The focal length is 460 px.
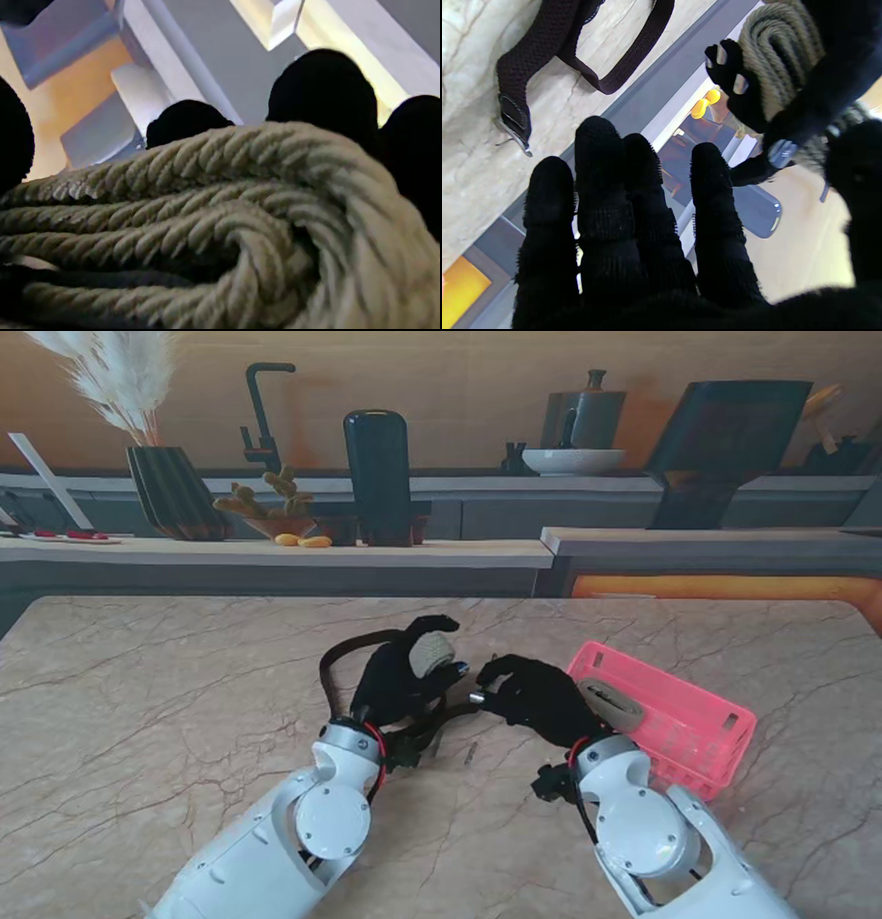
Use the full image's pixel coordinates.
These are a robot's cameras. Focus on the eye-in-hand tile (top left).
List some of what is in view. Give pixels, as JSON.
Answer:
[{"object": "coiled beige rope belt", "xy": [223, 285]}]

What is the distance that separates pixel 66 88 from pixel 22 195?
0.46 meters

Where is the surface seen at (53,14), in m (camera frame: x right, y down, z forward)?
(-0.201, -0.181, 0.540)

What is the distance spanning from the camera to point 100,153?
47.4 centimetres

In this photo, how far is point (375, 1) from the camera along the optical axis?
39.5 cm

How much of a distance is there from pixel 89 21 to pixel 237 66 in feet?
0.65

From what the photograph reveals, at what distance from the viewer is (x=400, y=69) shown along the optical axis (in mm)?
377

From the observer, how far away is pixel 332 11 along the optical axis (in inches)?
16.03

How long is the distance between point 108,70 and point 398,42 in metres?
0.29

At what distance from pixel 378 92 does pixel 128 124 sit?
242 mm

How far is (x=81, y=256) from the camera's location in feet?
0.25

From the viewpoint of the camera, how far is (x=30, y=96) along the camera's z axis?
0.53m

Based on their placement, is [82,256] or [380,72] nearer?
[82,256]

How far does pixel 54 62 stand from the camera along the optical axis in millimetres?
524

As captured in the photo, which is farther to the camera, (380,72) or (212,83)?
(212,83)

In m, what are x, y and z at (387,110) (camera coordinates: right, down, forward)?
(0.136, -0.044, 0.372)

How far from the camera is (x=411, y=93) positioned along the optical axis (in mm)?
369
